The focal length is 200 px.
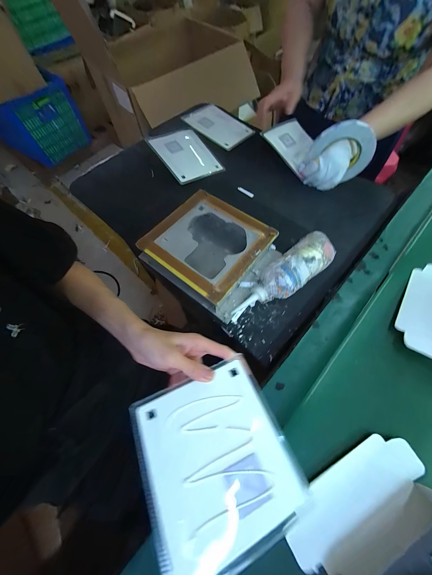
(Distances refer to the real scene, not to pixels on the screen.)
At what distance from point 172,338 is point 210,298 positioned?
0.336 feet

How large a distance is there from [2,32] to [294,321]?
1817mm

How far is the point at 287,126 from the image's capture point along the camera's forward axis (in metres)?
0.552

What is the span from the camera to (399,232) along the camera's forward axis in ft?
1.424

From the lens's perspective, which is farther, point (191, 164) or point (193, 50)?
point (193, 50)

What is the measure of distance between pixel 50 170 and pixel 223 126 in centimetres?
162.2

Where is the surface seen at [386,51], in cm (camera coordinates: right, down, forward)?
(36.3, -50.2, 43.2)

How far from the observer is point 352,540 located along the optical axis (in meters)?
0.251

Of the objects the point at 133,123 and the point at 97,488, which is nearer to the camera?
the point at 97,488

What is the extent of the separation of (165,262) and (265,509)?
357mm

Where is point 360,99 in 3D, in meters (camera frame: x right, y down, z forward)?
(0.364, -0.473, 0.510)

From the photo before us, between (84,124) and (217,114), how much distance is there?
1407mm

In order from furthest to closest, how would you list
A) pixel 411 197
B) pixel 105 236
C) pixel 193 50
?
pixel 105 236 > pixel 193 50 > pixel 411 197

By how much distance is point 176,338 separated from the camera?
0.919 ft

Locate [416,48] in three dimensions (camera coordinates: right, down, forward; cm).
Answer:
(42.4, -50.7, 43.1)

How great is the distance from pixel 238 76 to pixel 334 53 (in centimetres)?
52.1

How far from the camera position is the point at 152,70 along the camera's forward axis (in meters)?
0.802

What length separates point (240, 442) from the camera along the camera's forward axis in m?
0.233

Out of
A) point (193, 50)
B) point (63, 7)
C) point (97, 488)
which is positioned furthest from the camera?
point (193, 50)

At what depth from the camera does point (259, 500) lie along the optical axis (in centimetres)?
21.0

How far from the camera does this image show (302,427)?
308 mm

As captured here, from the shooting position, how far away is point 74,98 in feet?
4.590

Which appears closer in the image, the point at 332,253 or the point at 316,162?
the point at 332,253
